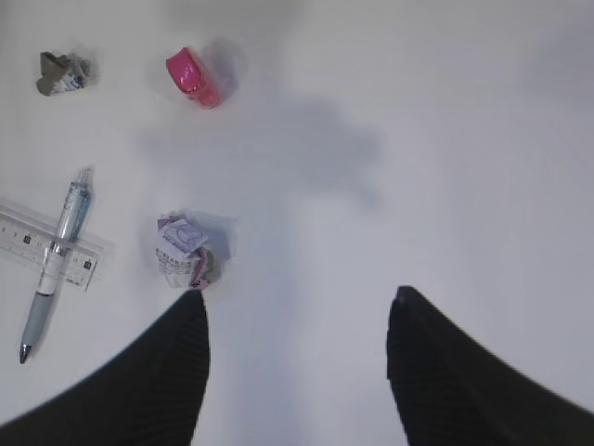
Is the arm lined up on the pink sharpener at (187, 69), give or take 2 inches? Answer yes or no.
No
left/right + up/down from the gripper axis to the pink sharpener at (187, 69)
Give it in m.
Left by 0.066 metres, up by 0.030 metres
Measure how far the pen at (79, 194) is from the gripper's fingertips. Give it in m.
0.268 metres
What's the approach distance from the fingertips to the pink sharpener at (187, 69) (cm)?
21.1 centimetres
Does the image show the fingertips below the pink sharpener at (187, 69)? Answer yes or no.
Yes
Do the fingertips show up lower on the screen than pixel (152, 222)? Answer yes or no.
Yes
